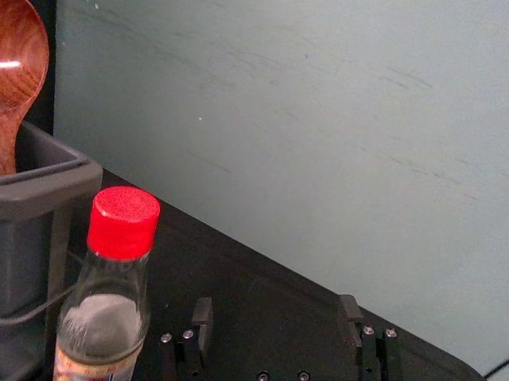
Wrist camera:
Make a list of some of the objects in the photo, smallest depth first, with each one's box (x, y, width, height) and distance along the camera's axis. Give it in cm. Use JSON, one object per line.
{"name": "gray plastic bin", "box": [0, 122, 102, 195], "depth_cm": 15.3}
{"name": "glass bottle with red cap", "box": [53, 187, 107, 194], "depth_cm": 15.5}

